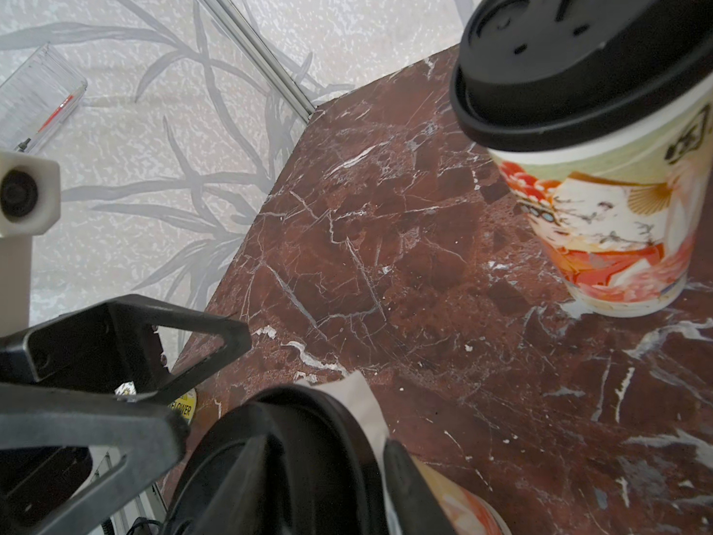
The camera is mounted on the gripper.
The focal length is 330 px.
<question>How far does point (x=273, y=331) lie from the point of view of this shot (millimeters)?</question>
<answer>433 mm</answer>
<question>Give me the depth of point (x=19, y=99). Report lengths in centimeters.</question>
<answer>41.3 cm</answer>
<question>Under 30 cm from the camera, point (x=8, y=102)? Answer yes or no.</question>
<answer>no</answer>
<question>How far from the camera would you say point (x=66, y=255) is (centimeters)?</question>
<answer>48.5 cm</answer>
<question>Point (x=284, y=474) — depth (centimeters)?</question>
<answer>8.5 cm</answer>
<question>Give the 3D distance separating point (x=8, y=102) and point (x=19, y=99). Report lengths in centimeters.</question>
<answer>1.4 cm</answer>
